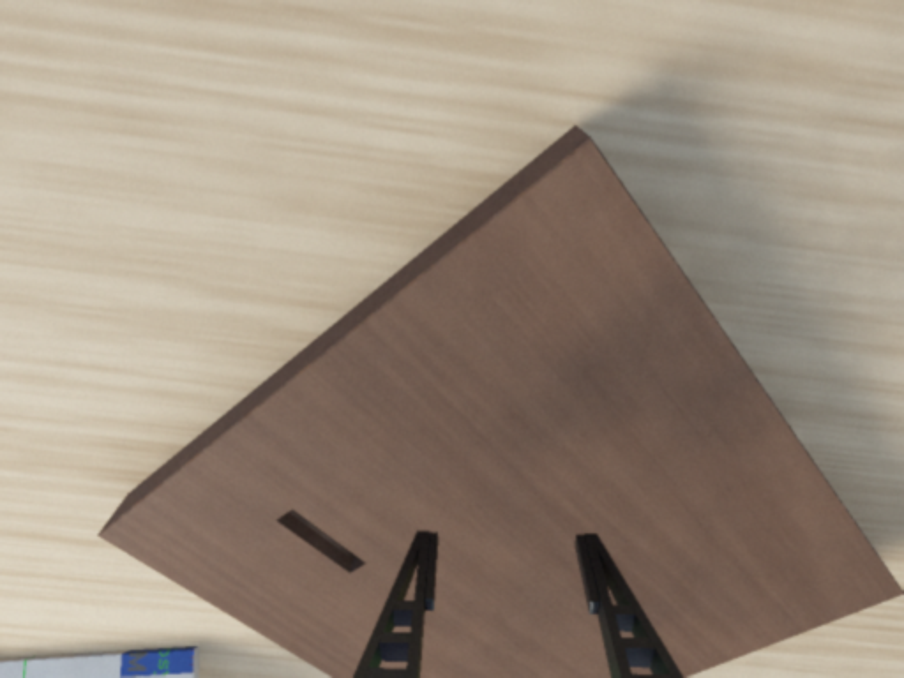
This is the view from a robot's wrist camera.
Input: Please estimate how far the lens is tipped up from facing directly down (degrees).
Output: 29
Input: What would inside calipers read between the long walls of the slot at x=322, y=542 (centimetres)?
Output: 0.8
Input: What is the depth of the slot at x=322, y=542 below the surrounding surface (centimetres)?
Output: 0.6
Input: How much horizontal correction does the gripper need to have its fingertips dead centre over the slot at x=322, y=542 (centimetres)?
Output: 6.4
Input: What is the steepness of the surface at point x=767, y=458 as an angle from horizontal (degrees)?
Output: 0
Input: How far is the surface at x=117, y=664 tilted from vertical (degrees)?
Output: 46
